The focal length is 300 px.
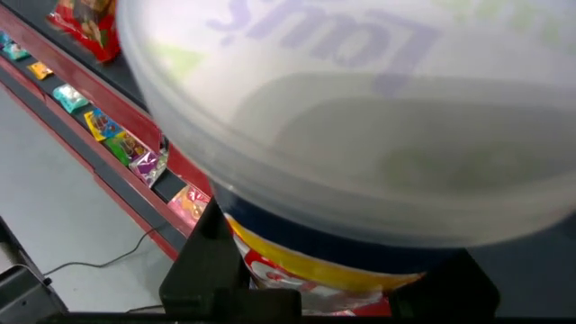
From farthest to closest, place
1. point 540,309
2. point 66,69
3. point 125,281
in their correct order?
point 125,281
point 66,69
point 540,309

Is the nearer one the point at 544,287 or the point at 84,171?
the point at 544,287

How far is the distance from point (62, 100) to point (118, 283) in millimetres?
667

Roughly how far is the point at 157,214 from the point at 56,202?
1.627 feet

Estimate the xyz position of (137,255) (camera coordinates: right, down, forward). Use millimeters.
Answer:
(-582, 350, 1136)

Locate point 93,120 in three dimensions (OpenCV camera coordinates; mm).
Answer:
(-559, -126, 842)

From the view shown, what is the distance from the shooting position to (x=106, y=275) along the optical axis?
43.59 inches

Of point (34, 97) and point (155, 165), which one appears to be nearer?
point (155, 165)

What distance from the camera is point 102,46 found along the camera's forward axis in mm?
395

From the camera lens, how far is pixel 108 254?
114.0 cm

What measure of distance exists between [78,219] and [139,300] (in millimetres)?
443

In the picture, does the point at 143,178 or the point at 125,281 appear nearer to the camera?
the point at 143,178

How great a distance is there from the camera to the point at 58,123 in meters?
1.37

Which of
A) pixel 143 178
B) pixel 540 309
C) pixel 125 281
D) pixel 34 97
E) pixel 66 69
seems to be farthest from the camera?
pixel 34 97

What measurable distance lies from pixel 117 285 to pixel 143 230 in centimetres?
20.9

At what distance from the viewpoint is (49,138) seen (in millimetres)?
1413

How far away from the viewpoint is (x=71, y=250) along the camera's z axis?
1.15 metres

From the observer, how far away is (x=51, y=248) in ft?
3.78

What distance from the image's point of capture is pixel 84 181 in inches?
50.94

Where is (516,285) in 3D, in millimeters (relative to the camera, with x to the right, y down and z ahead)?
(176, 94, 232)

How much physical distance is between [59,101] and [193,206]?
607 millimetres

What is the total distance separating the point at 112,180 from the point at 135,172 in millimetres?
542

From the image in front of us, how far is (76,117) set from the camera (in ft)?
2.87
